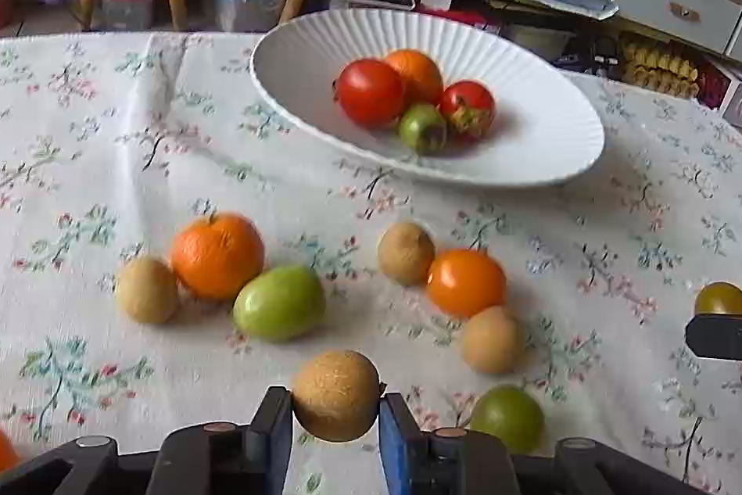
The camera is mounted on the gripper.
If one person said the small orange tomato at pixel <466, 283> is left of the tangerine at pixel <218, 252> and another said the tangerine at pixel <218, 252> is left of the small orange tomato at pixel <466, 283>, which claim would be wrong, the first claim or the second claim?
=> the first claim
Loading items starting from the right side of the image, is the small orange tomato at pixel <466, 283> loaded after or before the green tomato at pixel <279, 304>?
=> before
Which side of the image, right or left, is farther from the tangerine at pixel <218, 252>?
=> right
